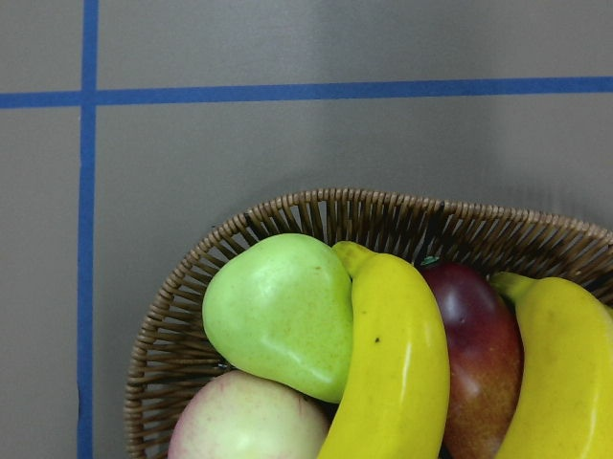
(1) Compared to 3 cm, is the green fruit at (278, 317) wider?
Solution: yes
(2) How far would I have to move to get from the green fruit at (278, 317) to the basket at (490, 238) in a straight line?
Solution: Around 12.8 cm, point to point.
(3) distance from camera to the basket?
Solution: 24.4 cm from the camera.
